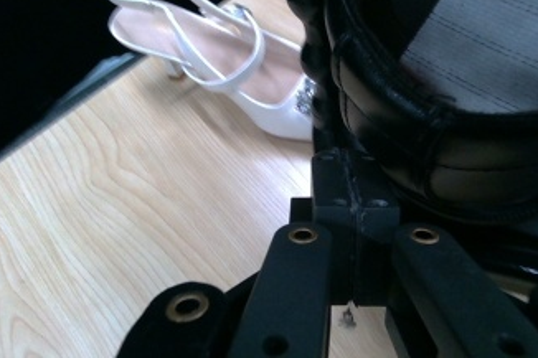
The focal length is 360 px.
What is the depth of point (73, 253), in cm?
26.8
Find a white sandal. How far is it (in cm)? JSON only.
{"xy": [251, 66], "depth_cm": 24.9}
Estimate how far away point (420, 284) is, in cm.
6.2
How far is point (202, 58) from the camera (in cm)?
25.2
